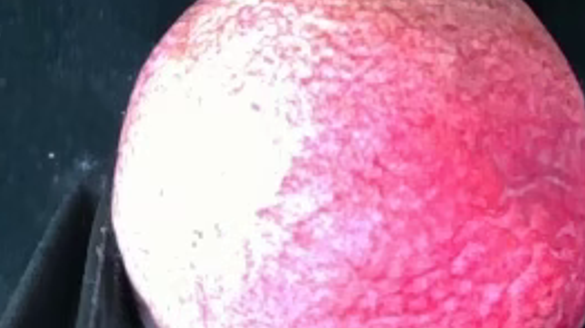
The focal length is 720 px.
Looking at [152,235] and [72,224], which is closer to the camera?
[152,235]

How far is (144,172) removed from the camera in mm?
90

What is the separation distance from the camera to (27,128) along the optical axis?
135 millimetres

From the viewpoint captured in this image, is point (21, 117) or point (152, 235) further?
point (21, 117)

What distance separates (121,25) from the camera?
127 mm

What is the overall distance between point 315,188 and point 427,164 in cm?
1.3

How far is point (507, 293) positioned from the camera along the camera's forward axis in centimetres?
8.2

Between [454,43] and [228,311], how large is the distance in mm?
41

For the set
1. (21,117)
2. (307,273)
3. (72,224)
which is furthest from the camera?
(21,117)

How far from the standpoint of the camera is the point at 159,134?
3.52 inches

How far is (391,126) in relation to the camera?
81mm

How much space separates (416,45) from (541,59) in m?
0.02

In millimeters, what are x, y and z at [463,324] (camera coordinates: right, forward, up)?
(19, 81, -18)

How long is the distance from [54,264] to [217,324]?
0.03m

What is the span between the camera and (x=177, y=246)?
0.09 m

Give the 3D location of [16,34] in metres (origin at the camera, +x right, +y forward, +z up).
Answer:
(-0.049, 0.128, 0.023)

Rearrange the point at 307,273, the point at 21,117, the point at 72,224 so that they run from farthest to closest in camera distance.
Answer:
1. the point at 21,117
2. the point at 72,224
3. the point at 307,273

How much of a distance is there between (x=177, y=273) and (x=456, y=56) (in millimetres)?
41

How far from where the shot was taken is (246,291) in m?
0.08

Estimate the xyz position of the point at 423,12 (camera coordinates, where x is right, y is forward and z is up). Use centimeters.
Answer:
(1.6, 8.7, 1.8)

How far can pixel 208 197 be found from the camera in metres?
0.08

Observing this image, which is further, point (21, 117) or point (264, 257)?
point (21, 117)

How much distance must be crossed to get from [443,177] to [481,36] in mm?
19
